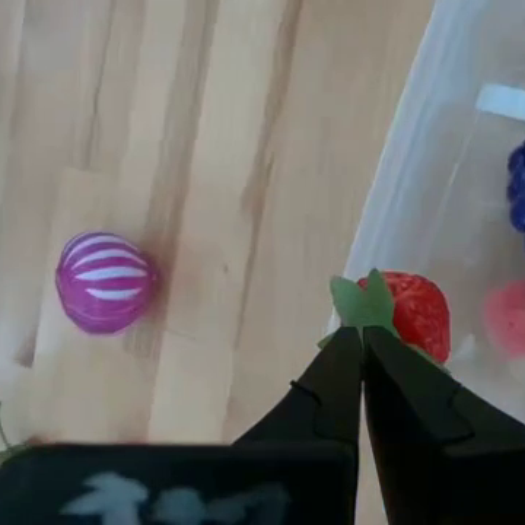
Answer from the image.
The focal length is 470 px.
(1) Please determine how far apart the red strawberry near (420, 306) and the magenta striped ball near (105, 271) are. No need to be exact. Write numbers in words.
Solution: One hundred sixty-three millimetres.
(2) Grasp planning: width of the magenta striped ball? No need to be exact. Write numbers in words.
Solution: Forty-seven millimetres.
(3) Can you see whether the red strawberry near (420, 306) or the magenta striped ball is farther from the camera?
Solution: The magenta striped ball.
